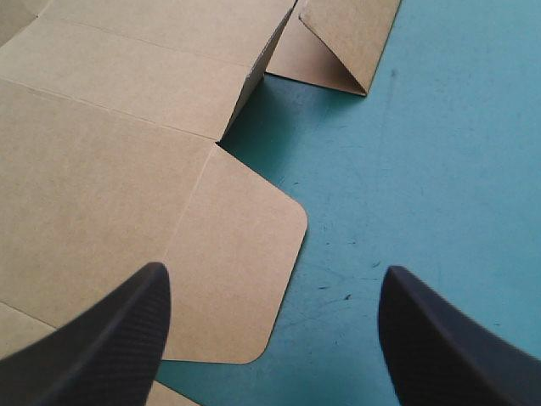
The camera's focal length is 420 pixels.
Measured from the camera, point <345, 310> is 31.2 centimetres away.
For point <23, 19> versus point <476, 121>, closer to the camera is point <476, 121>.
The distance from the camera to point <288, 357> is 30.5 centimetres.
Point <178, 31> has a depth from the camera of 44.2 centimetres.
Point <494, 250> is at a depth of 31.6 centimetres.
